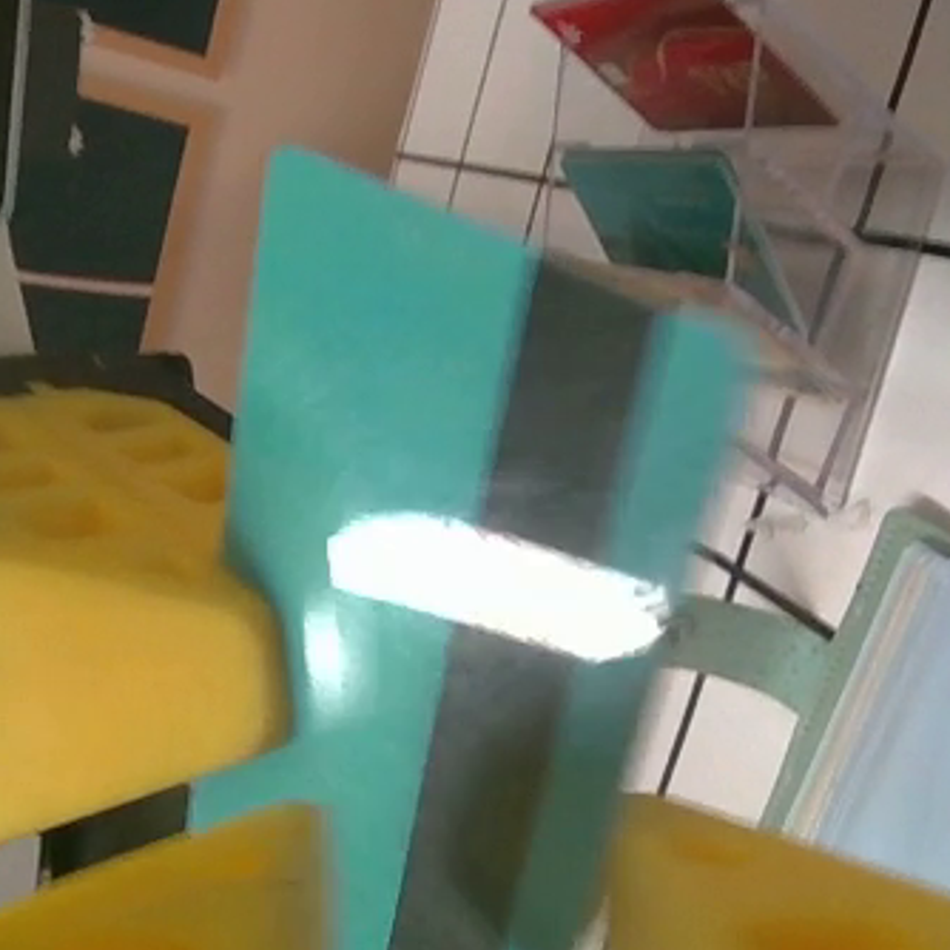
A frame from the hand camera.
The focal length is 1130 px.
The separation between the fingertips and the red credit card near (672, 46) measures 25 centimetres.
